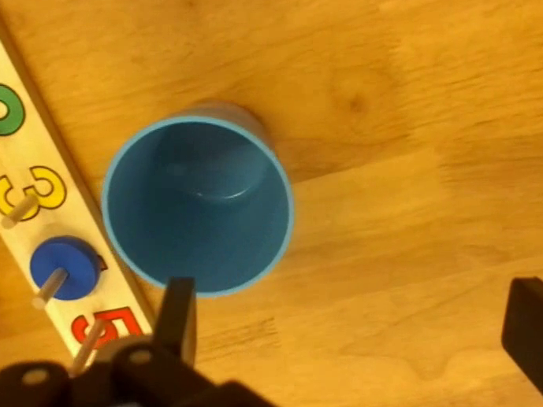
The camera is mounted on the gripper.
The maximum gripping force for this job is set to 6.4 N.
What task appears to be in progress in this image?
Possibly manipulating tabletop objects
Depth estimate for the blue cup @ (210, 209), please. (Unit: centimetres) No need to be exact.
31
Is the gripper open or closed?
The gripper is open.
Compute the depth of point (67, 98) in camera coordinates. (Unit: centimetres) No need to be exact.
30
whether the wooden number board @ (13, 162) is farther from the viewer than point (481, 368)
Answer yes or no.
no
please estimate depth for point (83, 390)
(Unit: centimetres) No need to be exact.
11
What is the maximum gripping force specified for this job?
6.4 N
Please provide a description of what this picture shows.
The picture shows a blue cup on a wooden surface beside a wooden board with coloured numbers, pegs and a blue disc, with dark gripper fingers visible at the lower edge and right side.
